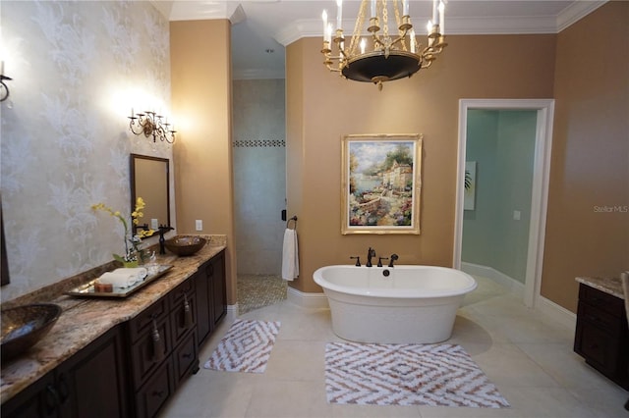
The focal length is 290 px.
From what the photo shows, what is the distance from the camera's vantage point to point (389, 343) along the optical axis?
9.26 ft

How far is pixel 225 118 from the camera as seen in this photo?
3125mm

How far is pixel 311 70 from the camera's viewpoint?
11.1 ft

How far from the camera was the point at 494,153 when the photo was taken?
14.7ft

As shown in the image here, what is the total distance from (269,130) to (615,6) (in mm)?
4086

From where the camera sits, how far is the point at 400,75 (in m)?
1.95

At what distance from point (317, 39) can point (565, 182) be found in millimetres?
3219

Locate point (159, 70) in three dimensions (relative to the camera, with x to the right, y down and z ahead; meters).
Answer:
(-1.58, -1.42, 2.92)

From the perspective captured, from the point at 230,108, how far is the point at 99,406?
2.78 metres

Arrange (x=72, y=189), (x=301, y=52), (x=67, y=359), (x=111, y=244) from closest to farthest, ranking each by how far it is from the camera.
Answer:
(x=67, y=359) → (x=72, y=189) → (x=111, y=244) → (x=301, y=52)

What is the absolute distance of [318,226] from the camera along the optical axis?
3570 mm

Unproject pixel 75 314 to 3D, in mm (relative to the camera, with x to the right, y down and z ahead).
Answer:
(-1315, 580, 1567)

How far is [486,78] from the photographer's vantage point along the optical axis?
132 inches

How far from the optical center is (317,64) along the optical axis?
3393 millimetres

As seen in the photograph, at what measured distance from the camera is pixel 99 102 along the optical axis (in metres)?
2.14

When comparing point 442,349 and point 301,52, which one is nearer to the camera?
point 442,349

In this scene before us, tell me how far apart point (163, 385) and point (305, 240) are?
205 centimetres

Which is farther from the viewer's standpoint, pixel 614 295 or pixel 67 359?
pixel 614 295

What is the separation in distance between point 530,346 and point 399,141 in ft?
8.20

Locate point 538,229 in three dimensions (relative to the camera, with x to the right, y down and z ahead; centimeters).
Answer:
(270, 24, 344)

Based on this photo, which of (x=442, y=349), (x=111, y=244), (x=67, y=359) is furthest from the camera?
(x=442, y=349)

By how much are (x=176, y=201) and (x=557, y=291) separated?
4.43 metres

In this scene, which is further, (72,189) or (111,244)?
(111,244)
